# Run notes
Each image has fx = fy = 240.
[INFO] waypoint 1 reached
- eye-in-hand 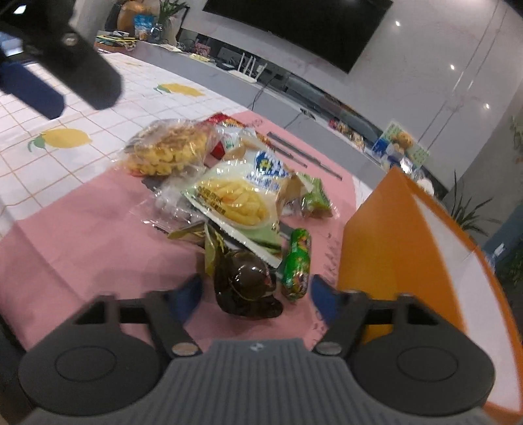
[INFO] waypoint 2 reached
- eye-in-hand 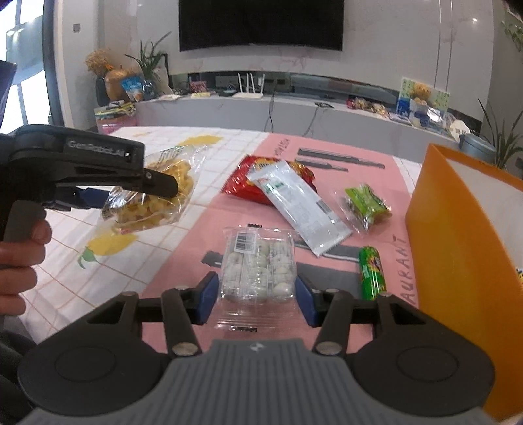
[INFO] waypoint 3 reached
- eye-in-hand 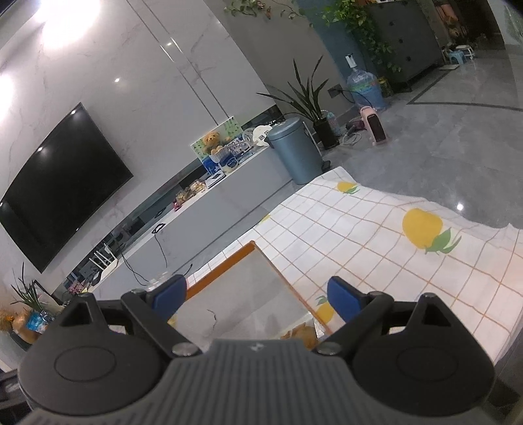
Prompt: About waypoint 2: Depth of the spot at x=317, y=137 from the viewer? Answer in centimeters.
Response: 143.7cm

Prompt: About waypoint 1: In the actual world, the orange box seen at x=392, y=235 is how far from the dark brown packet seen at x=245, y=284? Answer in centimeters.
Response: 13.6cm

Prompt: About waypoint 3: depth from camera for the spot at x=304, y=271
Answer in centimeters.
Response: 40.3cm

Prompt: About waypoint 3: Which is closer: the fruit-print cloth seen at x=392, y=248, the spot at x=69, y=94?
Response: the fruit-print cloth seen at x=392, y=248

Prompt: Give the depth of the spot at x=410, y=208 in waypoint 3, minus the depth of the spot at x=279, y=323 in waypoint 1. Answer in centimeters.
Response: 18.4cm

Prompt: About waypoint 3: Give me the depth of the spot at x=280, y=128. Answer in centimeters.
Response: 140.1cm

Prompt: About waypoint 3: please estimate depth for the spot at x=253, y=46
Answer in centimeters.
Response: 153.7cm

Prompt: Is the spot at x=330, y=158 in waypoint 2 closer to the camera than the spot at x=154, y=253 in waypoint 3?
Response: yes

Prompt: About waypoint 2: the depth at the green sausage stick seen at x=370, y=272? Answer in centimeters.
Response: 19.8cm

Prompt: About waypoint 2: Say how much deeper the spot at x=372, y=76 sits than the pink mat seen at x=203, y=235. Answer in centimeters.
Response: 102.8cm

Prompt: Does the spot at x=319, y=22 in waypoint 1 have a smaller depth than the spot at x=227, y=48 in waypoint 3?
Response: yes

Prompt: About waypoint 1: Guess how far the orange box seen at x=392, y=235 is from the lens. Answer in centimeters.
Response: 18.5cm

